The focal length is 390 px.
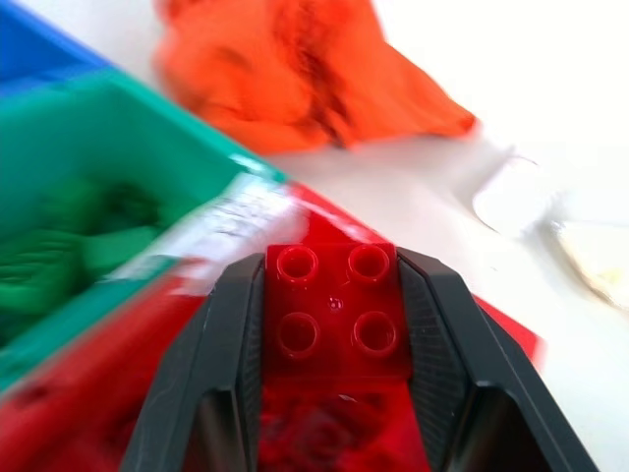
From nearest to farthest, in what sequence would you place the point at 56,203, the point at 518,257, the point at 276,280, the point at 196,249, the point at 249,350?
the point at 249,350
the point at 276,280
the point at 196,249
the point at 56,203
the point at 518,257

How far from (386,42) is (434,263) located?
0.289 meters

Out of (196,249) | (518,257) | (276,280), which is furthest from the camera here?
(518,257)

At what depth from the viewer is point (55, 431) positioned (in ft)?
0.312

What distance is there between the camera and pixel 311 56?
0.295 m

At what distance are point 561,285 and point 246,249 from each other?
0.746 feet

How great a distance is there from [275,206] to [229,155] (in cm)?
4.3

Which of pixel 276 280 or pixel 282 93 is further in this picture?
pixel 282 93

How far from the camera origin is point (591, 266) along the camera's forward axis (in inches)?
10.19

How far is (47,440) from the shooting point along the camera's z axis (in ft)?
0.308

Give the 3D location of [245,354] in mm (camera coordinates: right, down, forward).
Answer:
(-10, 19, 61)

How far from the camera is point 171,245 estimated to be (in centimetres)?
12.8

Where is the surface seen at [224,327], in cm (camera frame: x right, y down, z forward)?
(-1.4, 1.5, 6.4)

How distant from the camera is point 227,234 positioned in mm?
134

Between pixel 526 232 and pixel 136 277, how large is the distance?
0.890 ft

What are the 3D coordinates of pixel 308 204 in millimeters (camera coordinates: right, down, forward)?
(-1, -12, 152)

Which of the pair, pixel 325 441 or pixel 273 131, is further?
pixel 273 131

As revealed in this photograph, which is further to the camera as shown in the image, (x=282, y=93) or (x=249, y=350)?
(x=282, y=93)

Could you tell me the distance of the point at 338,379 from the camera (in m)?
0.079

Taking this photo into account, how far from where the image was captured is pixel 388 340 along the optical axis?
81 millimetres

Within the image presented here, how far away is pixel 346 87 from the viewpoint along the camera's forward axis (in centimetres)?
29.8

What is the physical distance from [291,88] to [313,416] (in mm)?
212
